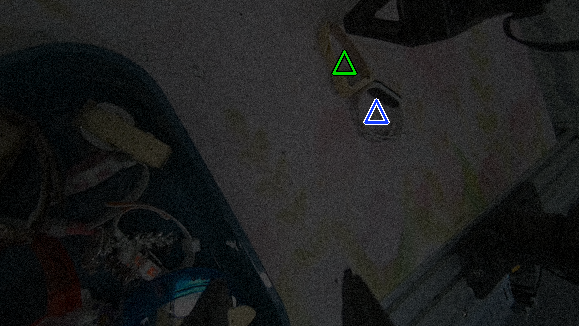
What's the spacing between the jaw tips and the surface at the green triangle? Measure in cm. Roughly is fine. About 26 centimeters
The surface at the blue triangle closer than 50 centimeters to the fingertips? Yep
